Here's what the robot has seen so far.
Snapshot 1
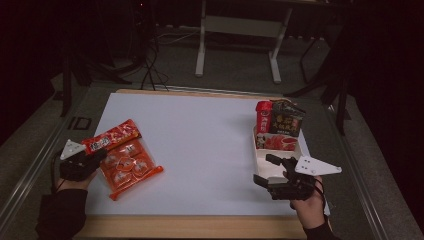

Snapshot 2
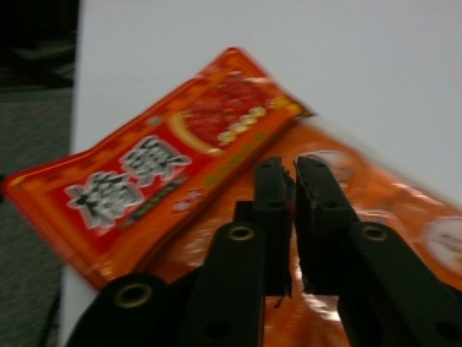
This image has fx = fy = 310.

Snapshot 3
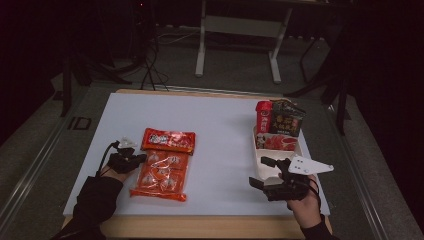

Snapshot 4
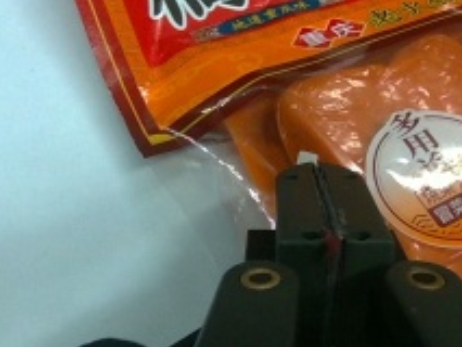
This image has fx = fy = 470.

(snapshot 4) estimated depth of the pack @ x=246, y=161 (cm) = 10.8
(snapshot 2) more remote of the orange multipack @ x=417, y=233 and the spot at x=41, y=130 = spot at x=41, y=130
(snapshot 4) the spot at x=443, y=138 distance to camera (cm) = 10.7
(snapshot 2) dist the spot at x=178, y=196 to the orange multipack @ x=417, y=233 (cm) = 14.0
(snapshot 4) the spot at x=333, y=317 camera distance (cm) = 7.4
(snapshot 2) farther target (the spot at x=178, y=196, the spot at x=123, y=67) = spot at x=123, y=67
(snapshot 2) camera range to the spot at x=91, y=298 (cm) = 15.6
